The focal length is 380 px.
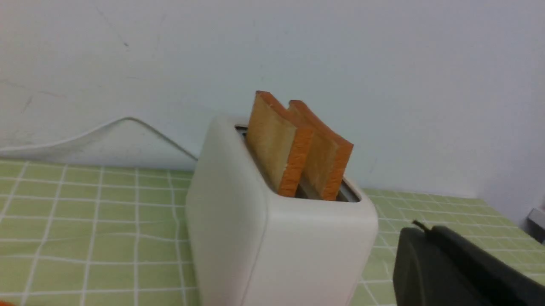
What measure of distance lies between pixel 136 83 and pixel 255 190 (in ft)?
1.120

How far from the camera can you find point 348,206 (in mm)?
350

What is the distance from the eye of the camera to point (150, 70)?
1.880 feet

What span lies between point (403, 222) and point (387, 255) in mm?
153

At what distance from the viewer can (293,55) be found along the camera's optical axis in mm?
637

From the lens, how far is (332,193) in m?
0.351

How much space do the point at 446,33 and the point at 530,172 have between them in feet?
1.736

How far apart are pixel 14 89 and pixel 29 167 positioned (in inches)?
4.32

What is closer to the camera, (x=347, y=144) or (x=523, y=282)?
(x=523, y=282)

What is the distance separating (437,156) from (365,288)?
1.427ft

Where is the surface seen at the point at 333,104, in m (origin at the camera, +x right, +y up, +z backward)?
(0.107, 0.098, -0.706)

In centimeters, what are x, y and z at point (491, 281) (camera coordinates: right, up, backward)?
(4.9, -2.8, -8.7)

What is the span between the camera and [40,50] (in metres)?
0.514

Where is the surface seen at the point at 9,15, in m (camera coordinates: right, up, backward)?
(-0.336, 0.180, -0.485)

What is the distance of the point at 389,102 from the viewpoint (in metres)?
0.746

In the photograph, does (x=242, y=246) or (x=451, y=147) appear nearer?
(x=242, y=246)

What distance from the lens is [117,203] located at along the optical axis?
540mm

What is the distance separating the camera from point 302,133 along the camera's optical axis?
1.110ft

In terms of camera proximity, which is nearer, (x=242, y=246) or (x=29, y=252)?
(x=242, y=246)

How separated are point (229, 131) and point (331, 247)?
0.187 meters

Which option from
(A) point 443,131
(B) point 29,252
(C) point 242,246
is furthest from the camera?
(A) point 443,131

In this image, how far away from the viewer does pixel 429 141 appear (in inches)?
32.74

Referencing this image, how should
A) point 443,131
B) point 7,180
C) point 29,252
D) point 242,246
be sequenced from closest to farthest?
point 242,246 → point 29,252 → point 7,180 → point 443,131
